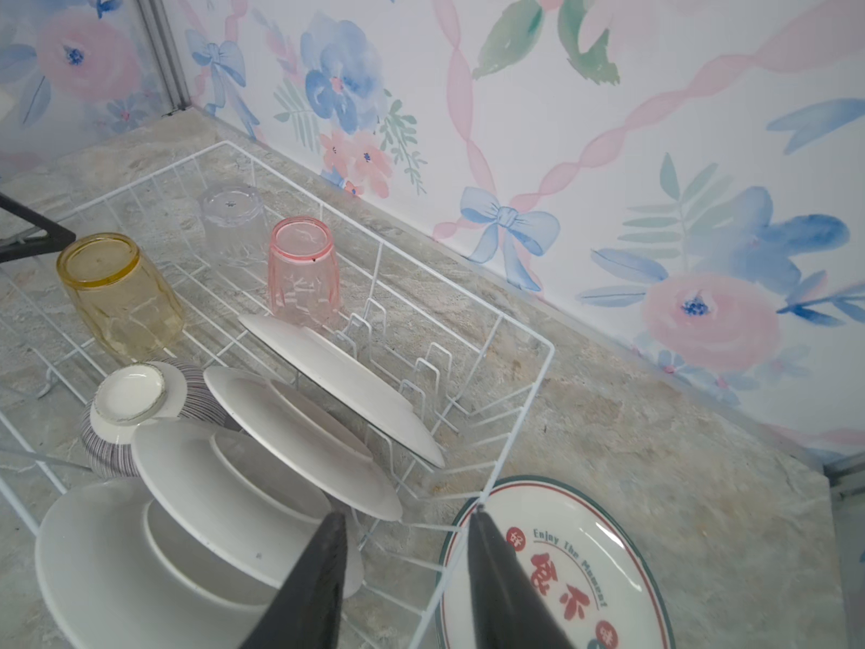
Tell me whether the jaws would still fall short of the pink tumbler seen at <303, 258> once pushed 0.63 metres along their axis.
no
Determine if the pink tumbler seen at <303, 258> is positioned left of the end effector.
yes
